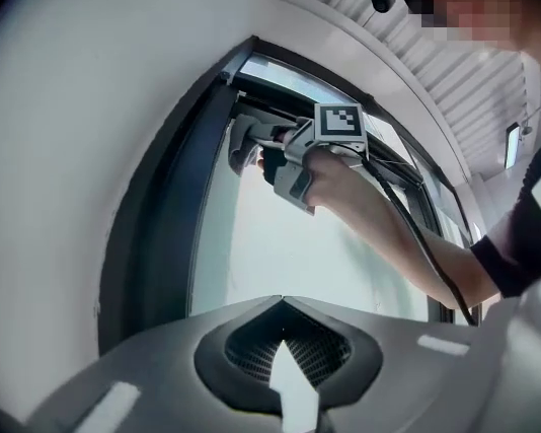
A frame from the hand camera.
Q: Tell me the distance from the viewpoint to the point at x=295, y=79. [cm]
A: 70.7 cm
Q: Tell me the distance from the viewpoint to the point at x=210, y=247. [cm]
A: 23.7 cm
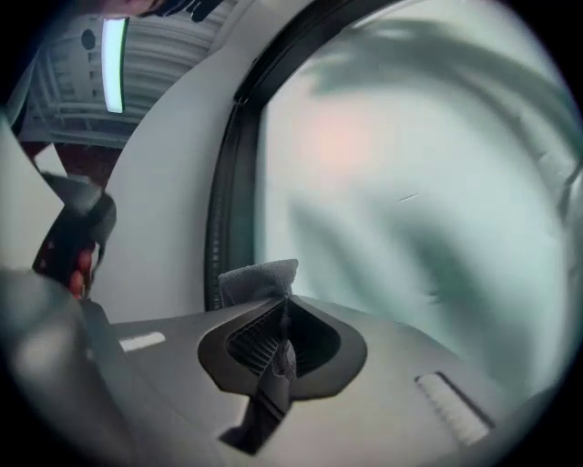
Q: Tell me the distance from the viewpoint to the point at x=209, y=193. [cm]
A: 33.5 cm
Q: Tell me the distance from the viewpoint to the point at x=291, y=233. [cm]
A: 20.1 cm
